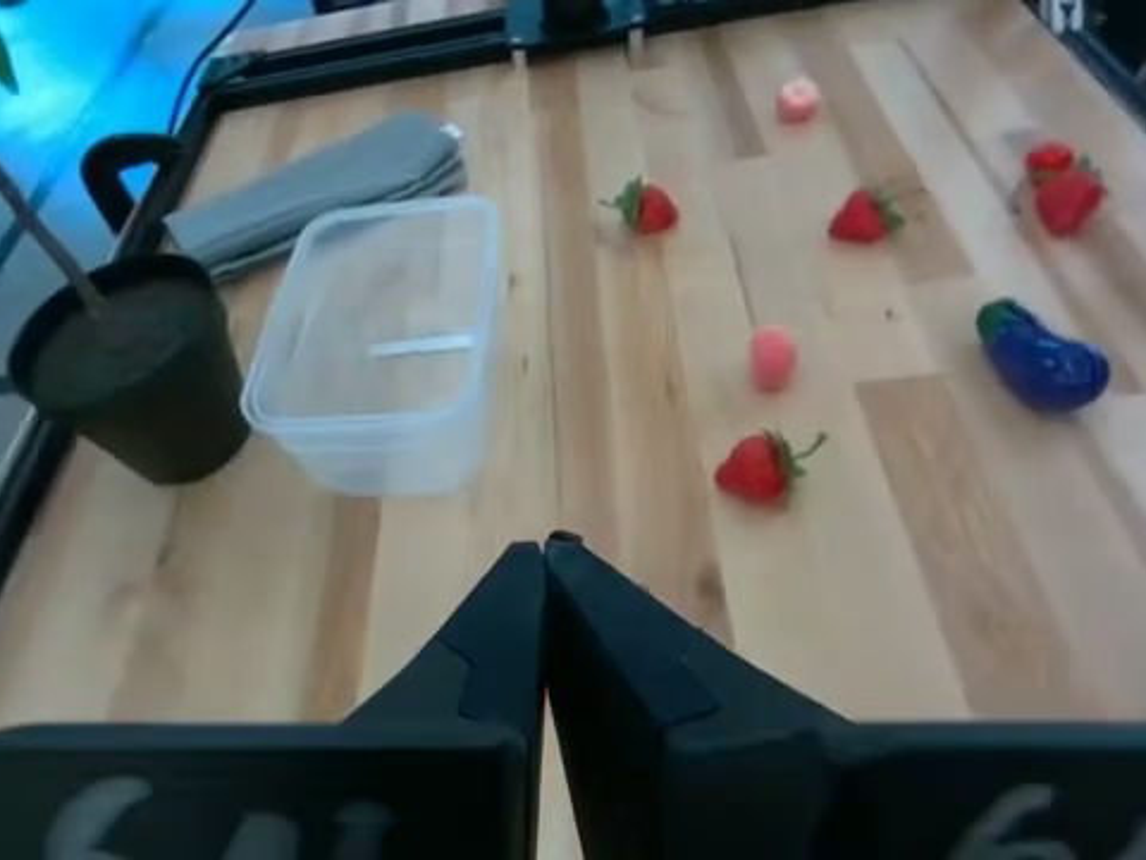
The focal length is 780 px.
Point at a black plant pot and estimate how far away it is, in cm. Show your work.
Location: (127, 373)
Edge pixels: (59, 422), (227, 331)
Size in the image = √((227 - 59)² + (422 - 331)²) = 191 px
Real size ≈ 9.8 cm
Distance = focal length × real size / size in the image = 780 × 9.8 / 191 = 40.0 cm
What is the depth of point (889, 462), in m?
0.390
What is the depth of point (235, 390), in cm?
45.9
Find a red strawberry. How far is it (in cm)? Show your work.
Location: (758, 474)
Edge pixels: (741, 441), (798, 479)
Size in the image = √((798 - 741)² + (479 - 441)²) = 69 px
Real size ≈ 3.3 cm
Distance = focal length × real size / size in the image = 780 × 3.3 / 69 = 37.3 cm
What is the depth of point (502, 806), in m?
0.037
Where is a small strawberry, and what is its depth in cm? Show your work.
Location: (645, 206)
Edge pixels: (623, 189), (668, 229)
Size in the image = √((668 - 623)² + (229 - 189)²) = 60 px
Real size ≈ 4.1 cm
Distance = focal length × real size / size in the image = 780 × 4.1 / 60 = 53.3 cm
